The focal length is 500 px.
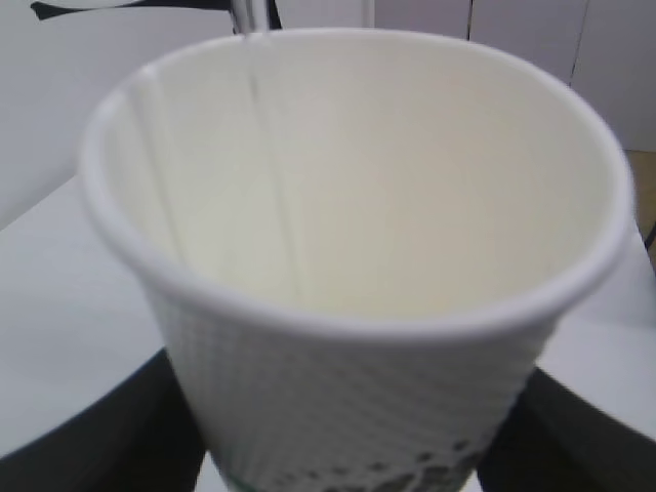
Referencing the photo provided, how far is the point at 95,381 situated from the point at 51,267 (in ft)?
0.47

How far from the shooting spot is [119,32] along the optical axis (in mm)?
593

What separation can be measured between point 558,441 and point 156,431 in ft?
0.19

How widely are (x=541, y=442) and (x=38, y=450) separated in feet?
0.23

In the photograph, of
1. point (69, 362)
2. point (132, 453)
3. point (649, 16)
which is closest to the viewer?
point (132, 453)

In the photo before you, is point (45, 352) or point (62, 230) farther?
point (62, 230)

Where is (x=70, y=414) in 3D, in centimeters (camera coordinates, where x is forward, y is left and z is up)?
(31.1, 15.8, -11.3)

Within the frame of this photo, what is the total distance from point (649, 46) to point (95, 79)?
126.8cm

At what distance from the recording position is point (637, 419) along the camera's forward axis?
29.2cm

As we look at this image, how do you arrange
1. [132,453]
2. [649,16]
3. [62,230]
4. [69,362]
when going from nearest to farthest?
[132,453], [69,362], [62,230], [649,16]

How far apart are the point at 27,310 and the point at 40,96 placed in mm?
242

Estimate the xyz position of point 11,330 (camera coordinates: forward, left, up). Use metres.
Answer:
(0.370, 0.230, -0.074)

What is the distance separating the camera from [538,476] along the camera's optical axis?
0.252 feet

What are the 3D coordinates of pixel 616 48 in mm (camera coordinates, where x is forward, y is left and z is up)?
(1265, -717, 449)

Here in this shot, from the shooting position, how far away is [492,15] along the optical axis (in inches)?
51.30

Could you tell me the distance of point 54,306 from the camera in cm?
38.9

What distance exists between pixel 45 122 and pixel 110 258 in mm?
194

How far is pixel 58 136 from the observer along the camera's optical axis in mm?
544

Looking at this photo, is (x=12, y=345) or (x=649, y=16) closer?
(x=12, y=345)

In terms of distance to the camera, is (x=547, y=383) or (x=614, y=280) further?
(x=614, y=280)

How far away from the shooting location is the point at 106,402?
78 mm

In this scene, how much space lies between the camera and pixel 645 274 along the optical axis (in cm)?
38.9

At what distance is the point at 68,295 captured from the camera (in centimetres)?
39.9
